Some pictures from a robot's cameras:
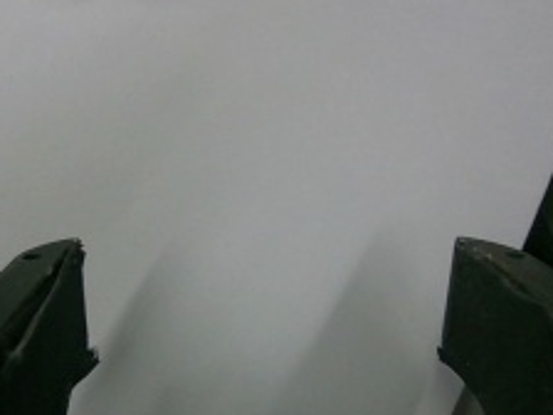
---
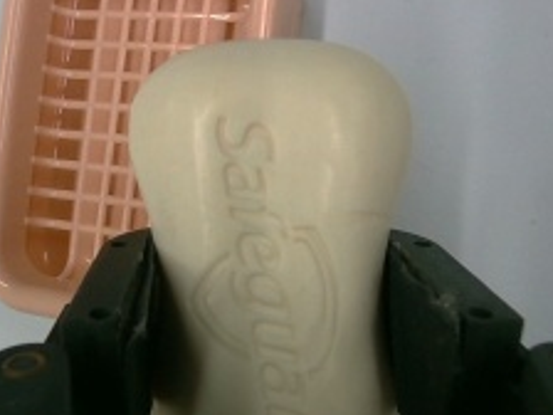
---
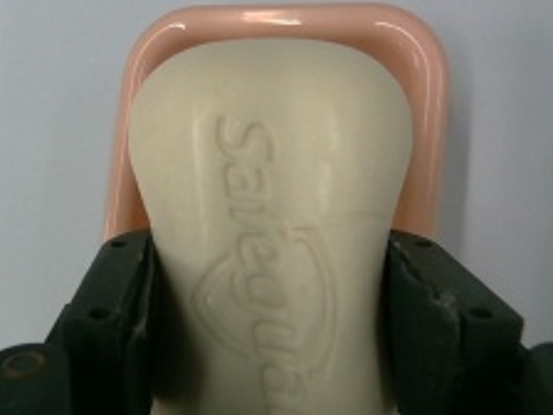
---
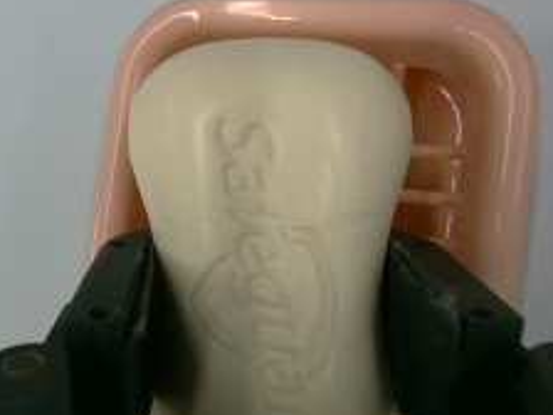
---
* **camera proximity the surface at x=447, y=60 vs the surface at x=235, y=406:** The surface at x=235, y=406.
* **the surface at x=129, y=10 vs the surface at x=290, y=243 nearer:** The surface at x=290, y=243.
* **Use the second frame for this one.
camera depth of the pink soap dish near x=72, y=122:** 172 millimetres.
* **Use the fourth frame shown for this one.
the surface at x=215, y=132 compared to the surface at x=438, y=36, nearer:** The surface at x=215, y=132.
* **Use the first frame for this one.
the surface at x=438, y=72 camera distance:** 177 millimetres.
